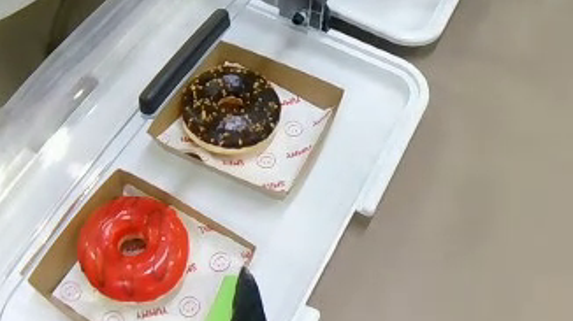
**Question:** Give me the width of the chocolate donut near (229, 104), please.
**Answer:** Roughly 91 millimeters

